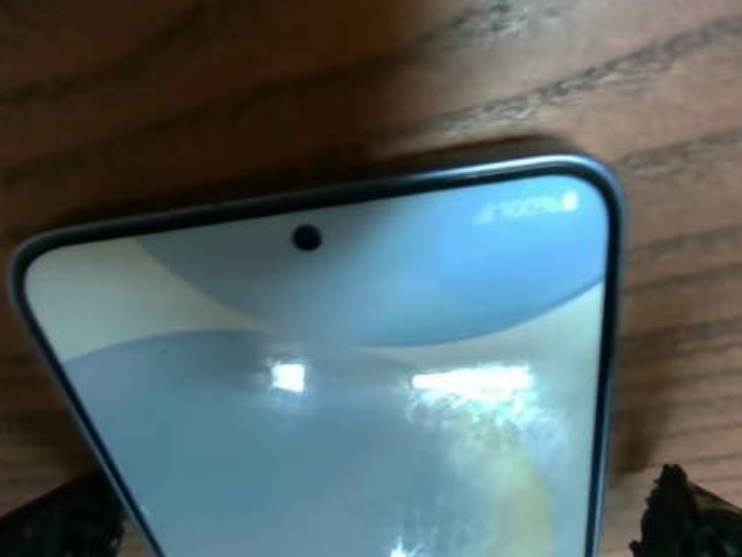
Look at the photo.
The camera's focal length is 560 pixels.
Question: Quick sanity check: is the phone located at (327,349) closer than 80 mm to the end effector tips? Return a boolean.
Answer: true

